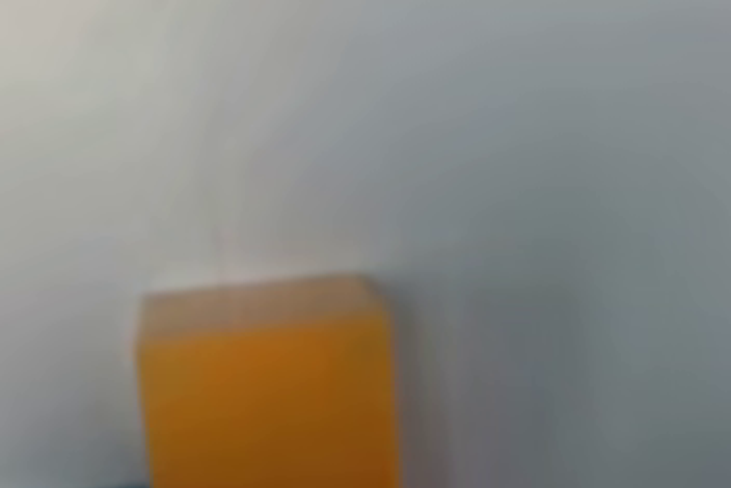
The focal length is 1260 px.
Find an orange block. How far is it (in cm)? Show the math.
Pixel: (268, 391)
Edges: (147, 435), (393, 408)
Size in the image = √((393 − 147)² + (435 − 408)²) = 247 px
True size ≈ 3.9 cm
Depth = focal length × true size ÷ size in the image = 1260 × 3.9 ÷ 247 = 19.9 cm
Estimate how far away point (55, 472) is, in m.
0.238
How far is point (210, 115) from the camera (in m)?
0.229
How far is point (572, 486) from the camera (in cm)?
26.0
